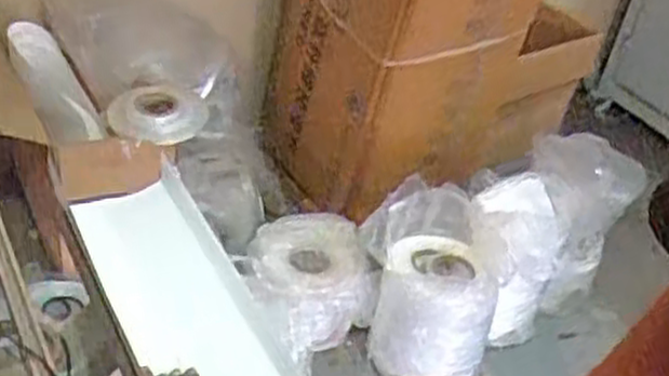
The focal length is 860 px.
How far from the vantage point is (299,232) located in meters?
1.965

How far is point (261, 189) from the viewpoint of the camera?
7.309 ft

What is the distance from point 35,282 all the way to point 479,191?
997 millimetres

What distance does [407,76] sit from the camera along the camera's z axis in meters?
2.039

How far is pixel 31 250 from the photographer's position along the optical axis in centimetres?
191.1

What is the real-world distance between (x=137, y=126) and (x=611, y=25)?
1.670 m

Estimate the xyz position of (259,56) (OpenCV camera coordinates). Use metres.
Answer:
(-0.180, -0.314, 2.081)

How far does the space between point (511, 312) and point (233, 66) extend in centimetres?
87.7

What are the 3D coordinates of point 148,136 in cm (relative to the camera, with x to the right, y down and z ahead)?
(-40.4, -11.1, 186.2)

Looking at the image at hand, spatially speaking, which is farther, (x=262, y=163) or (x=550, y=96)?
(x=550, y=96)

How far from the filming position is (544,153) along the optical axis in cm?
190.5

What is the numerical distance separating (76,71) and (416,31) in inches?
30.34

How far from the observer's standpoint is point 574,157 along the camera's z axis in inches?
73.92

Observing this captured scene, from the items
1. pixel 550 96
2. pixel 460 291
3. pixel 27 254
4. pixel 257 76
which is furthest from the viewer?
pixel 550 96

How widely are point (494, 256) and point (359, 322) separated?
0.312 m

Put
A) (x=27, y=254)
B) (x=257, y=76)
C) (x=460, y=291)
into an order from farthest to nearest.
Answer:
(x=257, y=76) > (x=27, y=254) > (x=460, y=291)

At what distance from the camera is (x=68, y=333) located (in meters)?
0.978

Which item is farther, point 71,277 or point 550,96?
point 550,96

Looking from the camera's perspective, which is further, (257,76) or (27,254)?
(257,76)

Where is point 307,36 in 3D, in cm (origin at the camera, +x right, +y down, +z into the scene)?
(-6.1, -34.1, 195.9)

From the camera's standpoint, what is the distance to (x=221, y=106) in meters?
2.160

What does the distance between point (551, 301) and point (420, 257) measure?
0.467 m

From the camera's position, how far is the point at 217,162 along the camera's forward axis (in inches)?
87.81
